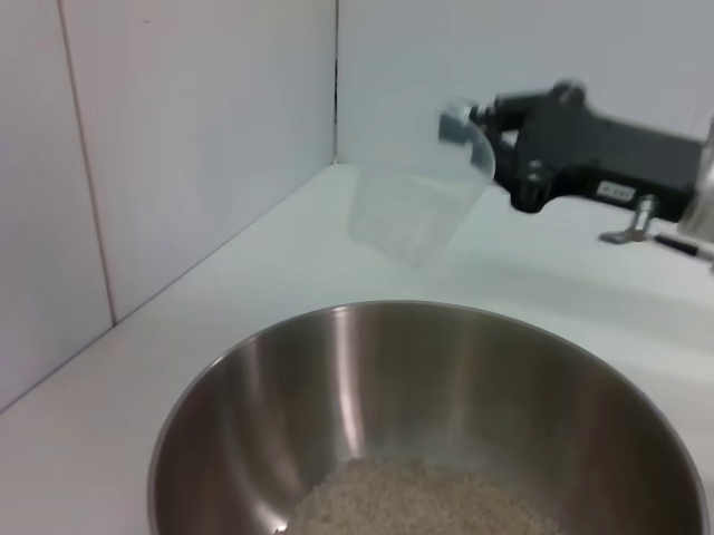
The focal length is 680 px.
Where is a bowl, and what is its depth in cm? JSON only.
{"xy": [435, 383], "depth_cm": 39.6}
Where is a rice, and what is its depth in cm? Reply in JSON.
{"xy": [373, 496], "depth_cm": 37.2}
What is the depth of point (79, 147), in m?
0.443
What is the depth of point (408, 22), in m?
0.731
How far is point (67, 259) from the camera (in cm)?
45.4
